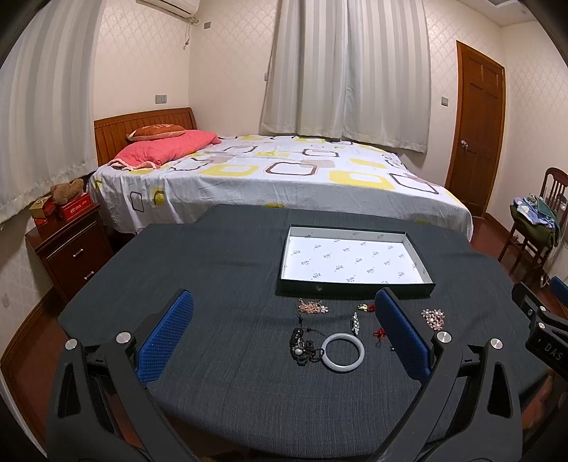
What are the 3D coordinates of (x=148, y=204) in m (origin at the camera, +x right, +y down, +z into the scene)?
(-0.659, -0.120, 0.916)

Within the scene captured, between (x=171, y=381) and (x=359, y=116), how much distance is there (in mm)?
2174

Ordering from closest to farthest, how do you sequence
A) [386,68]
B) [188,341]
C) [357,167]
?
[188,341]
[357,167]
[386,68]

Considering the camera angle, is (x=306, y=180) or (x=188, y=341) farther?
(x=306, y=180)

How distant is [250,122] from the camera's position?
206.7 cm

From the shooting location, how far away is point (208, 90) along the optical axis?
1939 millimetres

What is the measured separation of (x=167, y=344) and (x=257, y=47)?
8.148ft

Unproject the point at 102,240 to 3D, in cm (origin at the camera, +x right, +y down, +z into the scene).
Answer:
(-102.0, 6.3, 91.2)

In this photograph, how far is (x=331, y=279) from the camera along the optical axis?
1.449ft

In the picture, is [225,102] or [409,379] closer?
[409,379]

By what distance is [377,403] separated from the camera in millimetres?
211

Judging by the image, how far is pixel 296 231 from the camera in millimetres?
578

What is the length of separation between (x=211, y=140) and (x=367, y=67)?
1.58 meters

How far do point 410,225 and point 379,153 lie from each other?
1157mm

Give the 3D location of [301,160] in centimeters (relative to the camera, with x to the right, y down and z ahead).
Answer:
(9.4, -36.6, 112.5)

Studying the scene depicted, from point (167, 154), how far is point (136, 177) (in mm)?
332

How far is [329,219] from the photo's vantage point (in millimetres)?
713

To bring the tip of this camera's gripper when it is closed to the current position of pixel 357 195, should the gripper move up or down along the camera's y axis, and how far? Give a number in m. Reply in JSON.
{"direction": "up", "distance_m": 0.159}

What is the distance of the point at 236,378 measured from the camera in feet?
0.83

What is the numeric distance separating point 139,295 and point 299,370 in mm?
346

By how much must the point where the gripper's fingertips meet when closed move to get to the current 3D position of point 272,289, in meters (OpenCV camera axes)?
(-0.024, 0.082, 0.288)

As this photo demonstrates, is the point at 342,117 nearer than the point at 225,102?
Yes

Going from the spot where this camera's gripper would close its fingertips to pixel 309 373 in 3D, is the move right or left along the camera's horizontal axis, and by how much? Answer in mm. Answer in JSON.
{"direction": "right", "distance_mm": 36}

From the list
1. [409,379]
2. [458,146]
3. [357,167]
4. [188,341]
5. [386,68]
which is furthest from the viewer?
[458,146]

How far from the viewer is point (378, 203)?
29.36 inches

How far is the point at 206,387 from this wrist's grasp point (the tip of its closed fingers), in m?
0.24

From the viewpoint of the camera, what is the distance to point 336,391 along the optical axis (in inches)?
9.34
